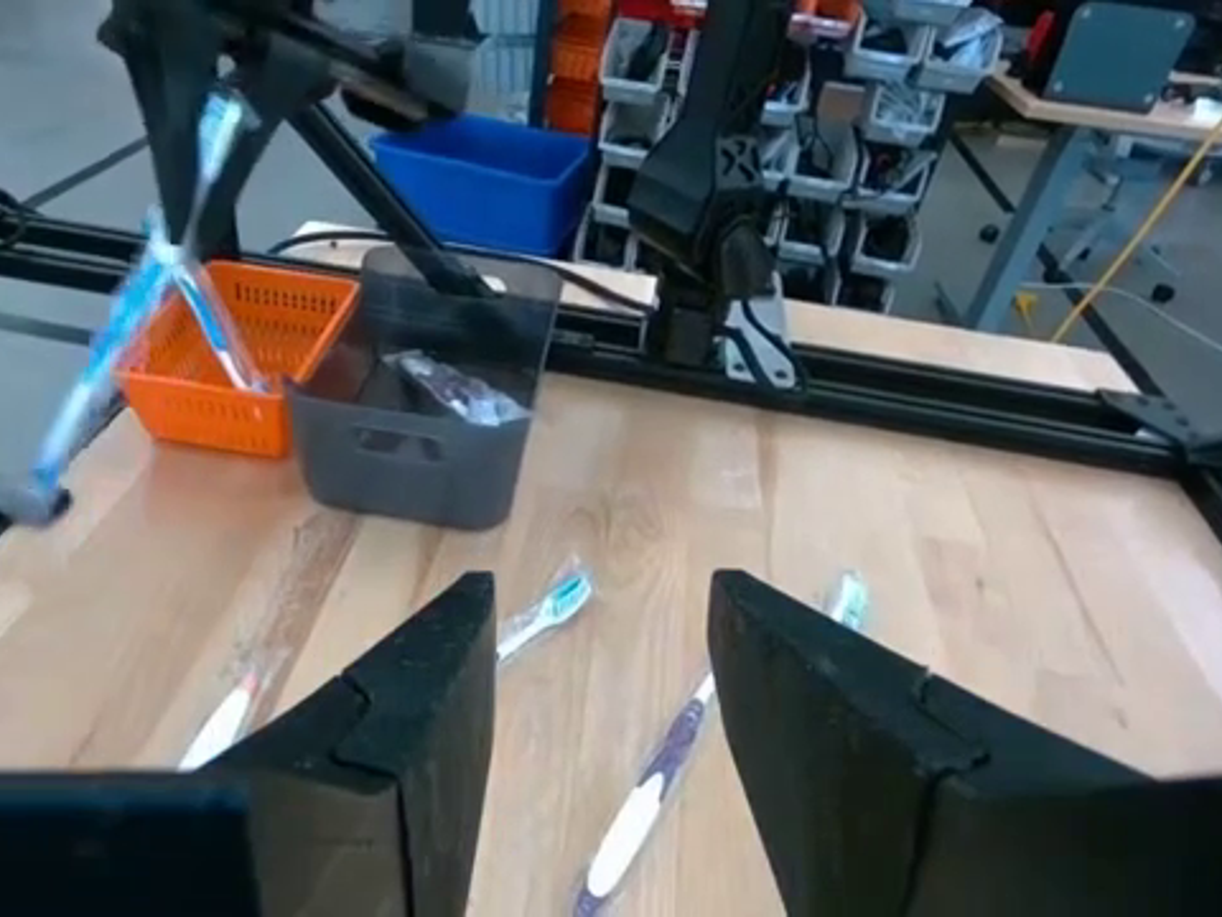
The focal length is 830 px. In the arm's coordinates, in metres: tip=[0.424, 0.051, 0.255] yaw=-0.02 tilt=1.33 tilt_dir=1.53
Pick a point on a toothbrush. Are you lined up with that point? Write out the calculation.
Toothbrush: at (563, 599)
Spot straight below the gripper: below the image
Error right in the image ~ 0.028 m
Error up in the image ~ 0.236 m
Image right, in the arm's axes = (cos(yaw), sin(yaw)) = (cos(-0.02), sin(-0.02)) = (1.000, -0.020)
Image up, in the arm's axes = (-sin(yaw), cos(yaw)) = (0.020, 1.000)
Move = error right * image right + error up * image up = 0.028 * (1.000, -0.020) + 0.236 * (0.020, 1.000) = (0.033, 0.235) m
Target = tip + move = (0.424, 0.051) + (0.033, 0.235) = (0.457, 0.286) m
Length of the move = sqrt(0.033**2 + 0.235**2) = 0.237 m
Lined up (within 0.02 m)? 0.237 >= 0.02, so no
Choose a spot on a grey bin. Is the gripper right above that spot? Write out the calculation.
Grey bin: at (395, 459)
Spot straight below the gripper: below the image
Error right in the image ~ -0.066 m
Error up in the image ~ 0.290 m
Image right, in the arm's axes = (cos(yaw), sin(yaw)) = (cos(-0.02), sin(-0.02)) = (1.000, -0.020)
Image up, in the arm's axes = (-sin(yaw), cos(yaw)) = (0.020, 1.000)
Move = error right * image right + error up * image up = -0.066 * (1.000, -0.020) + 0.290 * (0.020, 1.000) = (-0.060, 0.291) m
Target = tip + move = (0.424, 0.051) + (-0.060, 0.291) = (0.364, 0.342) m
Length of the move = sqrt((-0.060)**2 + 0.291**2) = 0.297 m
Lined up (within 0.02 m)? 0.297 >= 0.02, so no
